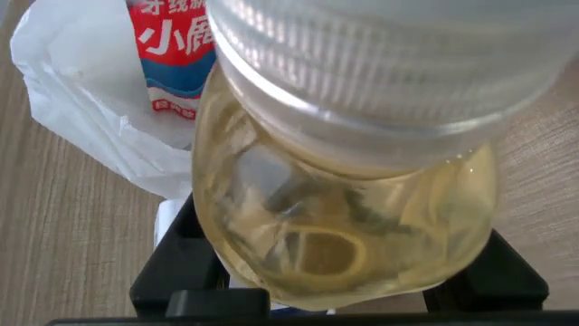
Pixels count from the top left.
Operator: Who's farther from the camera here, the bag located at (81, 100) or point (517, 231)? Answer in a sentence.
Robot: Seen from the camera, of the bag located at (81, 100) and point (517, 231) the further one is point (517, 231).
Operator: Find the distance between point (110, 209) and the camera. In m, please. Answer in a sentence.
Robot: Looking through the camera, point (110, 209) is about 0.229 meters away.
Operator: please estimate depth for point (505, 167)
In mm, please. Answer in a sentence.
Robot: Looking through the camera, point (505, 167) is about 312 millimeters away.
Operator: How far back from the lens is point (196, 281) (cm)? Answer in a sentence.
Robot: Measured from the camera, point (196, 281) is 7.1 centimeters away.
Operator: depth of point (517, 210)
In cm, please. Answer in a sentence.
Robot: The distance from the camera to point (517, 210) is 30.2 centimeters.
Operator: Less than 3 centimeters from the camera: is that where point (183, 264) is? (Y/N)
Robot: N
